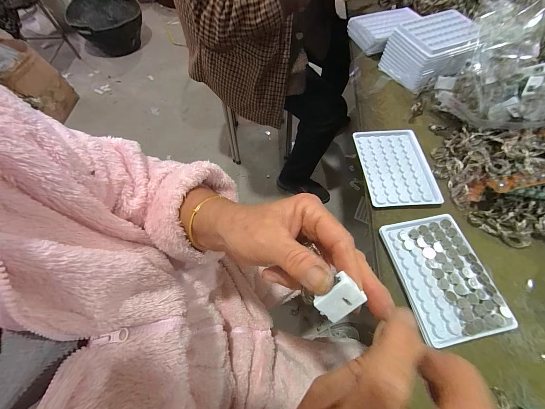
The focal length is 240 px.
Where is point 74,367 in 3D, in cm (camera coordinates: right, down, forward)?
(-14.2, 11.7, 17.1)

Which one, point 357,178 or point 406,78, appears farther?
point 357,178

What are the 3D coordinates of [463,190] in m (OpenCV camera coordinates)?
(0.254, -0.018, 0.315)

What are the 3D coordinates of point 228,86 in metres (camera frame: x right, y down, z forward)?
(-0.138, -0.368, 0.744)

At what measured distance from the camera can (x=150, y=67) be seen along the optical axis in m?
1.61

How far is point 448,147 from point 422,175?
0.222 feet

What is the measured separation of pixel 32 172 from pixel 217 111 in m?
1.30

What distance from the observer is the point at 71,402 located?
16.4cm

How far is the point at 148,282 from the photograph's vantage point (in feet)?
0.72

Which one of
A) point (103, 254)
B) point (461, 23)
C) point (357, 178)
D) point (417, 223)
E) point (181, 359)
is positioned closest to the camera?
point (103, 254)

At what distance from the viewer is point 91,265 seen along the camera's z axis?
17.7cm

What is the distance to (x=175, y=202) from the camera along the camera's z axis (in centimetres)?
25.2

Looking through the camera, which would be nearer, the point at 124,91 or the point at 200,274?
the point at 200,274

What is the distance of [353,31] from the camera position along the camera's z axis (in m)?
0.47

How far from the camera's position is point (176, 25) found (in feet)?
6.10

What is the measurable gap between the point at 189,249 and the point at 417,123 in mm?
397

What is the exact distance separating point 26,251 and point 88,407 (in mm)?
117

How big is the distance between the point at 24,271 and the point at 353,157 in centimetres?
125.4

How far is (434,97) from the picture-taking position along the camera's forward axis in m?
0.39

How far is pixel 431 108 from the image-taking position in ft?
1.30

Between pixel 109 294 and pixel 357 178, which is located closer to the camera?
pixel 109 294

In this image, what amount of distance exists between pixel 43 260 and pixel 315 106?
97.9cm

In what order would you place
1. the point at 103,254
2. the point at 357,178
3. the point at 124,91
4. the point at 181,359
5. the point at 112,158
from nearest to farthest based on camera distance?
the point at 103,254, the point at 181,359, the point at 112,158, the point at 357,178, the point at 124,91
